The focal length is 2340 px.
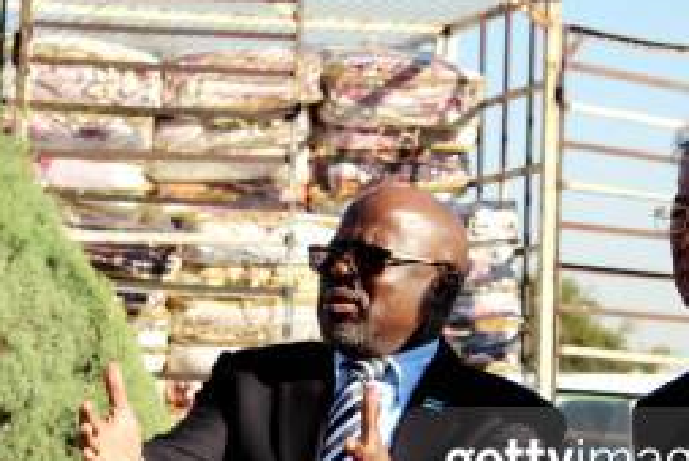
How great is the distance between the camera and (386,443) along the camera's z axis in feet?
16.3

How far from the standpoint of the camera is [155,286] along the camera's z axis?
1188 centimetres

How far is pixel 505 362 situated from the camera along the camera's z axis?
12.7 m

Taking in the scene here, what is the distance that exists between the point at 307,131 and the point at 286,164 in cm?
34

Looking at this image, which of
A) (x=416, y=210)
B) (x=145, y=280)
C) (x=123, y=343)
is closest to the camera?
(x=416, y=210)

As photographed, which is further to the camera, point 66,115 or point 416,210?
point 66,115

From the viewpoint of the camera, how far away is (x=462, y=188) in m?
13.0

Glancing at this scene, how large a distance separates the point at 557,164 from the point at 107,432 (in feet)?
28.4

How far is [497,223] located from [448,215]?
25.2 feet

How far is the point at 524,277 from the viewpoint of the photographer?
13.0 meters

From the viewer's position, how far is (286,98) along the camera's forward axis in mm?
12345

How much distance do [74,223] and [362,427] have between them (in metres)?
7.12

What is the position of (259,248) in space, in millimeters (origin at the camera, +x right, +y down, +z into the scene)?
(-440, 91, 12018)

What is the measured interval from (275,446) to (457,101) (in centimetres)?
799

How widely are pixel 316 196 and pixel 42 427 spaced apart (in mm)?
5232

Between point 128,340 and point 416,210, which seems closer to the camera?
point 416,210

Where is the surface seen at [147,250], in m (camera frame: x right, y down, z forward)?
(-1.01, 0.10, 11.94)

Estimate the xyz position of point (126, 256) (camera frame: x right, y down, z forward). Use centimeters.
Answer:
(-111, 13, 1188)

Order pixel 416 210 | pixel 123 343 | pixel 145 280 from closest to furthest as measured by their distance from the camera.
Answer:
pixel 416 210
pixel 123 343
pixel 145 280

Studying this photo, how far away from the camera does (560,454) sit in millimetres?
5198

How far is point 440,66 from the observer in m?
12.9

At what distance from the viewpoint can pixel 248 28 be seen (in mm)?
12812

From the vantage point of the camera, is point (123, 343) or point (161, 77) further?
point (161, 77)
